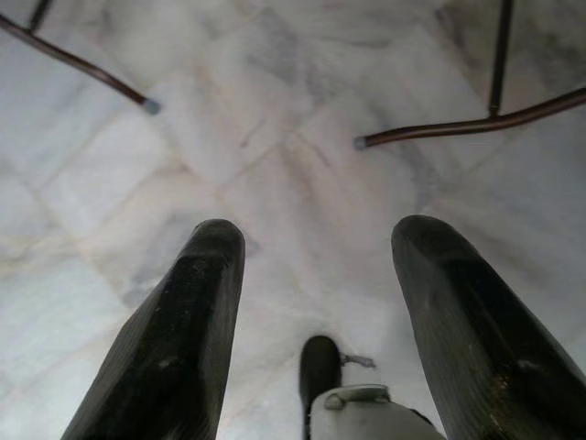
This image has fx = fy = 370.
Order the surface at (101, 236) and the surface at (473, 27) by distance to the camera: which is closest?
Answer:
surface at (101, 236)
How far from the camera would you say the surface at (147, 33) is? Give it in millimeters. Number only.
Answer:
820
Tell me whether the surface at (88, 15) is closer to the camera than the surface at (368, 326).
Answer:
No.
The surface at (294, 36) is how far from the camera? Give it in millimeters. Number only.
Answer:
822
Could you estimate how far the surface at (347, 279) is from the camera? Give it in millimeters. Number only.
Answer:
656
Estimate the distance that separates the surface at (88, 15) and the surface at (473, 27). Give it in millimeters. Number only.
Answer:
879
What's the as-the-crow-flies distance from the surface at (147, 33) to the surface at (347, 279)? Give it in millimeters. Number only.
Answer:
683
